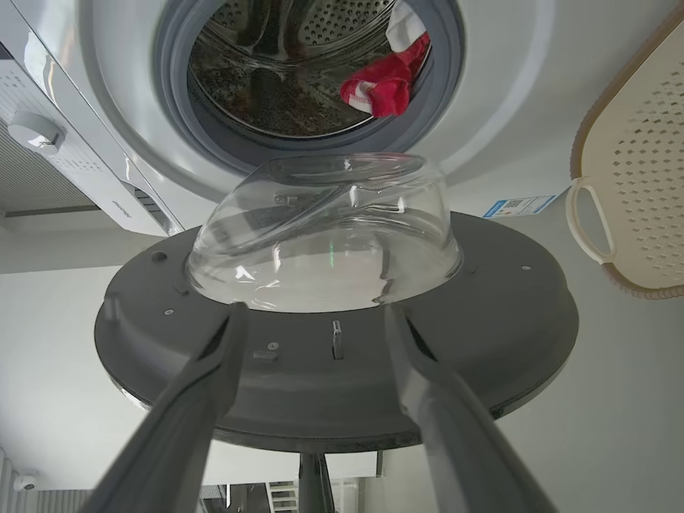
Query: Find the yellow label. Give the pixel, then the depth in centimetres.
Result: I can't spot any yellow label.
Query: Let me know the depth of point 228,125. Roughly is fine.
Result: The depth is 48 centimetres.
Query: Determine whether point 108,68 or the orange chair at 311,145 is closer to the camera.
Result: I don't see an orange chair.
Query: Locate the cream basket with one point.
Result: 669,142
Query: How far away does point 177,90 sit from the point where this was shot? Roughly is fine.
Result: About 35 centimetres from the camera.
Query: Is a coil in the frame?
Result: no
